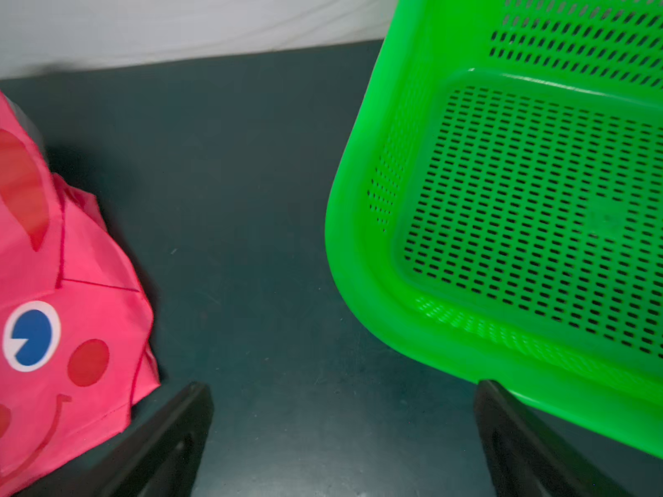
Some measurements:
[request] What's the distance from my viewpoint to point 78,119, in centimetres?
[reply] 31.8 cm or so.
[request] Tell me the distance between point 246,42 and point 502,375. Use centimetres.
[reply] Estimated: 36.6 cm.
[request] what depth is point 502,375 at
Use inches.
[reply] 5.2 in from the camera.
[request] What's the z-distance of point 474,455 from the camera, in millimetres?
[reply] It's about 212 mm away.
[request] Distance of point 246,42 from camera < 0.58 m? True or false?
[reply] True.
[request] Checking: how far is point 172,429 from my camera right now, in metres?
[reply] The camera is 0.075 m from point 172,429.
